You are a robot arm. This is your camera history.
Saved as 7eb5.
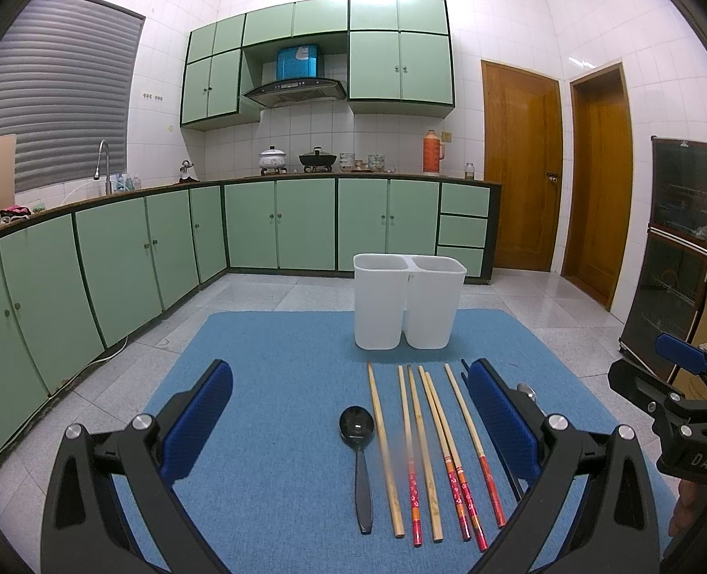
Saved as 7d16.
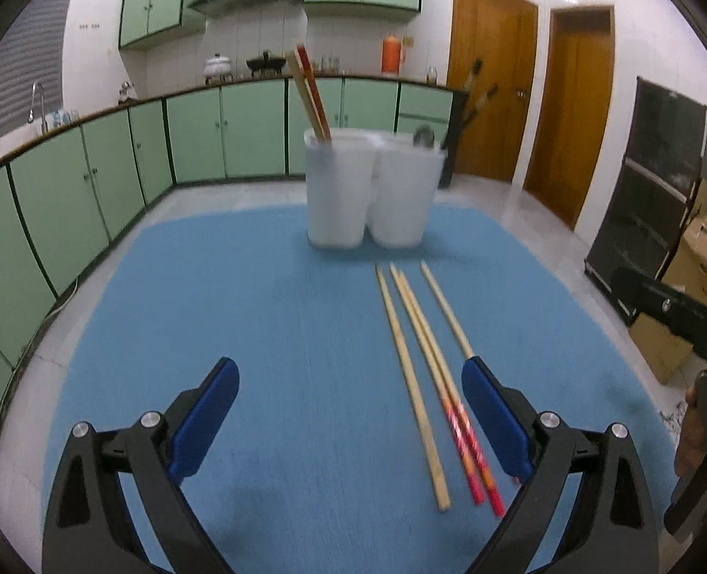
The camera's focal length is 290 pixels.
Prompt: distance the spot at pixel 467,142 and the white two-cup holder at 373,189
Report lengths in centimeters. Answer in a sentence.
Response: It comes to 253.4 cm.

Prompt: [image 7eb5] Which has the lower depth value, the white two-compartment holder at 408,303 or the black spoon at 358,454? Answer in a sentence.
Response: The closer one is the black spoon.

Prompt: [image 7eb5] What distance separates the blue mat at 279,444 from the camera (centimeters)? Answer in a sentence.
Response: It's roughly 23.9 cm from the lens.

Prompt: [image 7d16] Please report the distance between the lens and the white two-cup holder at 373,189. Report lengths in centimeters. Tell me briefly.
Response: Estimated at 29.2 cm.

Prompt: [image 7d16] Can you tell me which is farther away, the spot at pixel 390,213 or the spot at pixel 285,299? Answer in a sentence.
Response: It would be the spot at pixel 390,213.

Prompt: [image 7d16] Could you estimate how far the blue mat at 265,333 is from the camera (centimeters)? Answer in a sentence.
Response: The blue mat at 265,333 sits about 22.4 cm away.

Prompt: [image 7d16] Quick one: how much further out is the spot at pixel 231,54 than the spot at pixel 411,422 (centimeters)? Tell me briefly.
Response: About 145.0 cm further away.

